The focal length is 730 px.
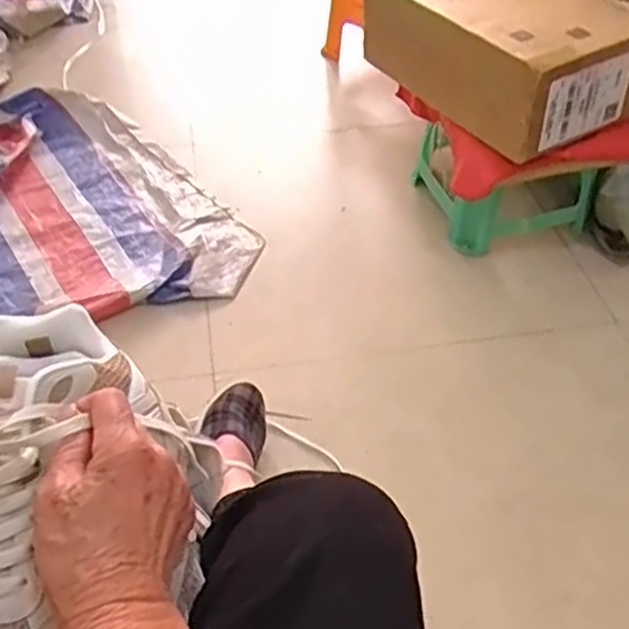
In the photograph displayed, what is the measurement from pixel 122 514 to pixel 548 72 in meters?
0.786

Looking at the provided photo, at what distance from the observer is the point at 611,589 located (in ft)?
2.644

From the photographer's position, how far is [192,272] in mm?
1178

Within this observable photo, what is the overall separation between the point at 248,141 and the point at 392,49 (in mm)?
526

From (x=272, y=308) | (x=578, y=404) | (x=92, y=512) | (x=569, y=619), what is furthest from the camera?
(x=272, y=308)

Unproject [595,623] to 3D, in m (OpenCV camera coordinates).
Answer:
(0.297, 0.326, 0.782)

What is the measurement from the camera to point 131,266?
1236 mm

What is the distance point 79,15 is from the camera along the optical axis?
1.957m

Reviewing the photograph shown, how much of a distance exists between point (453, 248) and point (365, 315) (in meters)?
0.226

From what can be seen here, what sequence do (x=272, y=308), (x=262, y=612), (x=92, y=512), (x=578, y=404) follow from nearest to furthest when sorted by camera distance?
1. (x=92, y=512)
2. (x=262, y=612)
3. (x=578, y=404)
4. (x=272, y=308)

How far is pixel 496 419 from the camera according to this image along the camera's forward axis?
958mm

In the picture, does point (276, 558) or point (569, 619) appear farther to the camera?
point (569, 619)

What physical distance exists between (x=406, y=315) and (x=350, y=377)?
15.1 centimetres

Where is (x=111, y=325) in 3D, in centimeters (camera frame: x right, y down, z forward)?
(-31.3, 1.7, 112.1)

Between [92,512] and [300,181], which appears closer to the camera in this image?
[92,512]

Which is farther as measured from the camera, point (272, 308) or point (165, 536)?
point (272, 308)

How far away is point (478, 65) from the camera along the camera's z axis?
96.6cm

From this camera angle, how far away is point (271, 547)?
1.359 feet

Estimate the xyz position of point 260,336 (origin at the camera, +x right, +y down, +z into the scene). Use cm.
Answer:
(-8.0, 3.3, 107.6)

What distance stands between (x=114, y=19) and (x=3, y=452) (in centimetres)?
193.3

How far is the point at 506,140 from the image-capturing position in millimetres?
995

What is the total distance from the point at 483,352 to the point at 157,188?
720mm

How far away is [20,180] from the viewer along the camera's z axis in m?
1.474
